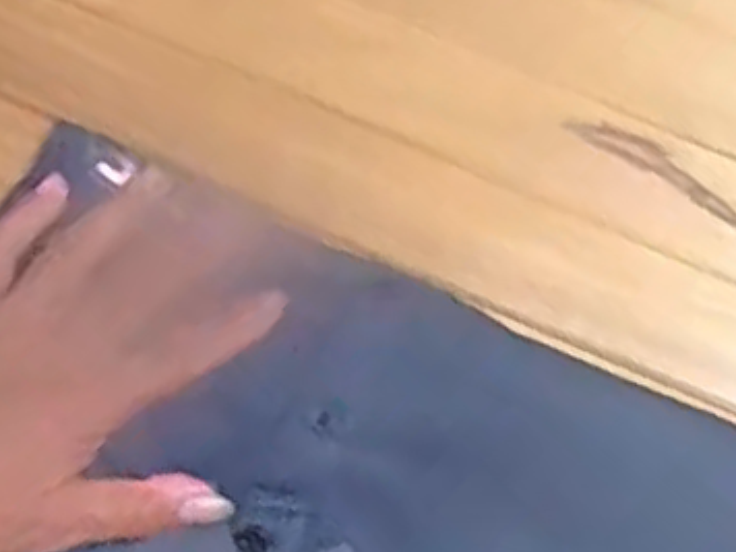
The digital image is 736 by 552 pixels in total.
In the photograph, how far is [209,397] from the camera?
17.83 inches

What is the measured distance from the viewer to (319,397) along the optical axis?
1.520ft

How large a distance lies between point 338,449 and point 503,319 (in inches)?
3.07

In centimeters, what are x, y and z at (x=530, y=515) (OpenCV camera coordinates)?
(5.9, 8.9, 47.4)

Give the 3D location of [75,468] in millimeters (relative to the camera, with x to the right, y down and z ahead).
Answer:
(-102, 67, 431)

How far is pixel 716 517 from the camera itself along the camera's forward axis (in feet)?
1.558

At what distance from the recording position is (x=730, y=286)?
53.8cm

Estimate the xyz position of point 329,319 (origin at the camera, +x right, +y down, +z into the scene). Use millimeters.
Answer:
(-14, 16, 471)

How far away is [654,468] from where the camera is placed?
480 mm

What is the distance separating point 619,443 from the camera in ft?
1.582

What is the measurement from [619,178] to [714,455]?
12.7cm

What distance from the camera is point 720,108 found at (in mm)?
603

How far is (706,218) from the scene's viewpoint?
534 millimetres

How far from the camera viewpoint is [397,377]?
47.3 cm

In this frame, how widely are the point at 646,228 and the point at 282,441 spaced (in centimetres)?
18.3
